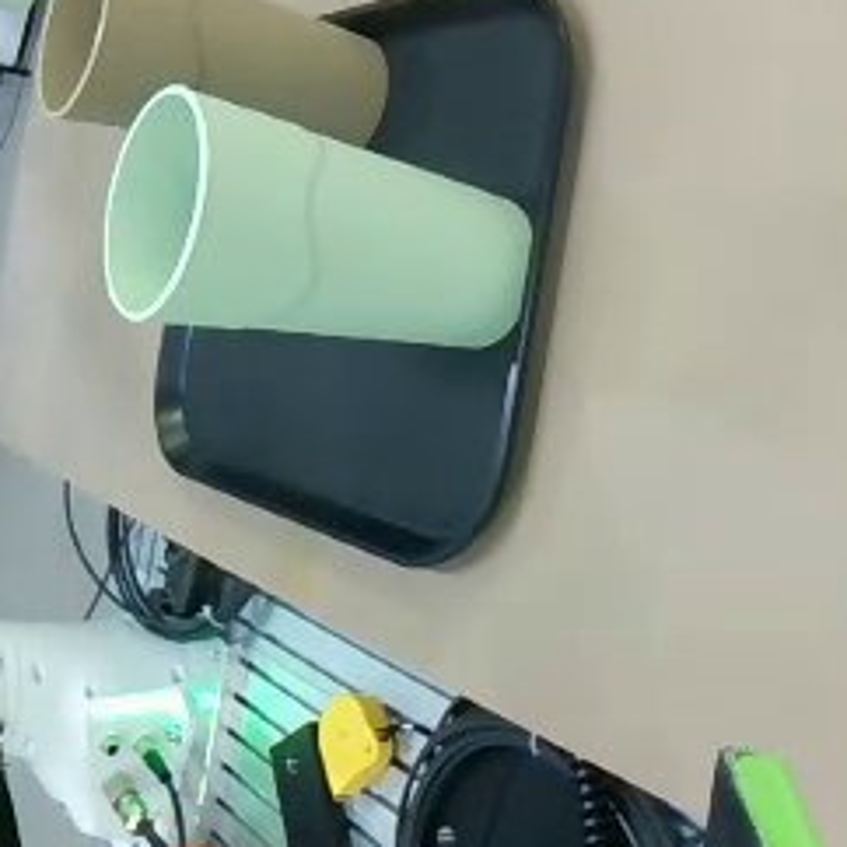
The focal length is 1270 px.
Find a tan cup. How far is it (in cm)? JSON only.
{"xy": [141, 22], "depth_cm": 53.2}
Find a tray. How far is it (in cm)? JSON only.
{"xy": [383, 442], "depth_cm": 59.3}
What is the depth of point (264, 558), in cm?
67.2
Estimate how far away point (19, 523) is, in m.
3.598
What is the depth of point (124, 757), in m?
0.987
